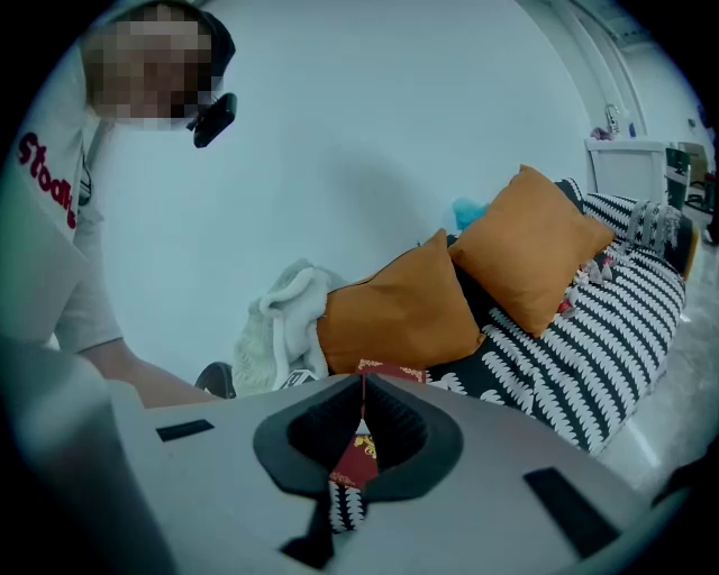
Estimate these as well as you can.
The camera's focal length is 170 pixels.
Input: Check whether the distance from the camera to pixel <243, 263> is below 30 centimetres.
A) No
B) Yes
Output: A)
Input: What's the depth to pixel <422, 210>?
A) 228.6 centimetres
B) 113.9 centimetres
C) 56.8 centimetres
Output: C)
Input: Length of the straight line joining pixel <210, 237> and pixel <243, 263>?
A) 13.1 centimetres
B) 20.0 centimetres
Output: B)
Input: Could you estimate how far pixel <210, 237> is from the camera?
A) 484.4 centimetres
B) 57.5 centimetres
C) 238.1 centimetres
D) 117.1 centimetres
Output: B)
